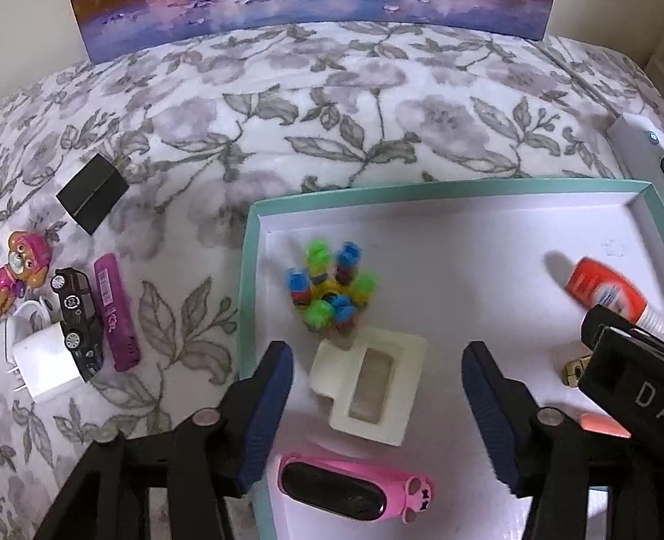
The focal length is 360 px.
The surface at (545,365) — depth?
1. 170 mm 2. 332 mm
1.
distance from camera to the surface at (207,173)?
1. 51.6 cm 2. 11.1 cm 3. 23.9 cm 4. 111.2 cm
3.
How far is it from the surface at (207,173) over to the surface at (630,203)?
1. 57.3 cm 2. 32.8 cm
2.
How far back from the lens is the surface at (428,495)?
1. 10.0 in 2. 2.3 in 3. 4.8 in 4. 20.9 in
3.
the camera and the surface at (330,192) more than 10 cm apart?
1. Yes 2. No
1.
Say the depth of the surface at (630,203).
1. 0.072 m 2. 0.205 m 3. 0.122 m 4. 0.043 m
2.
